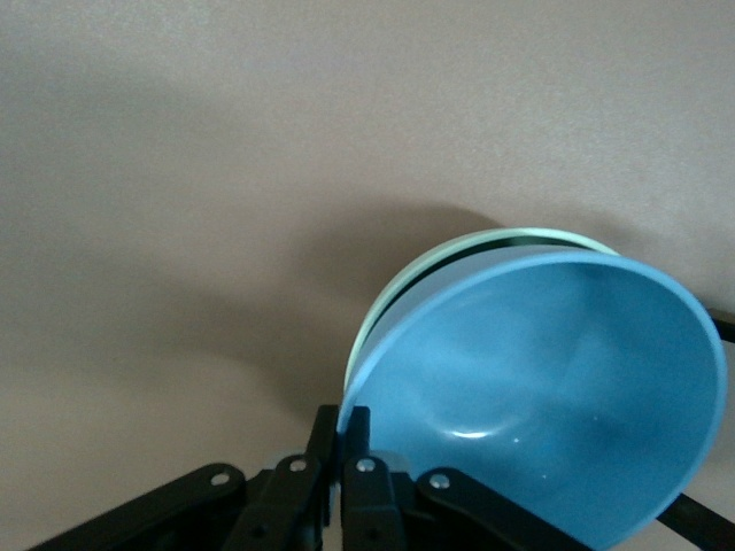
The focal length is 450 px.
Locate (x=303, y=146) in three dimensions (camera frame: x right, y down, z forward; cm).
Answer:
(-3.0, -5.9, 19.6)

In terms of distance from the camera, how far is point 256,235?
207 millimetres

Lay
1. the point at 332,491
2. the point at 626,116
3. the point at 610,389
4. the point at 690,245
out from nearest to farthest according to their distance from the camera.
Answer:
the point at 332,491
the point at 610,389
the point at 626,116
the point at 690,245

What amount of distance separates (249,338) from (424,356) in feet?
0.297

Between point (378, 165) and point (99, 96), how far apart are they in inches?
4.77

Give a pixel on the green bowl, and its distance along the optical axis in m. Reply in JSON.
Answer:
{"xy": [459, 246], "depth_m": 0.186}

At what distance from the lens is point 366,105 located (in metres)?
0.193

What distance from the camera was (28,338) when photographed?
0.215 m

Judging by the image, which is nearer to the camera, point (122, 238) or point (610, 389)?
point (610, 389)

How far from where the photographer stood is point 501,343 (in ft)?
0.615

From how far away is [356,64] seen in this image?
0.615 feet

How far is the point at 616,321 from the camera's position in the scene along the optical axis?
0.168 m

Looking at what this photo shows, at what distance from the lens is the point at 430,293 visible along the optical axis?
0.414 feet

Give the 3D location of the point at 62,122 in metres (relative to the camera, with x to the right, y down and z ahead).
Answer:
(-0.131, -0.067, 0.187)

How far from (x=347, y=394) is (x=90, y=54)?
0.568 feet

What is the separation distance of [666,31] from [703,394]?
0.153 metres

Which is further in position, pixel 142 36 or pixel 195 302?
pixel 195 302

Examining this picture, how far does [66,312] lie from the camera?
212 mm
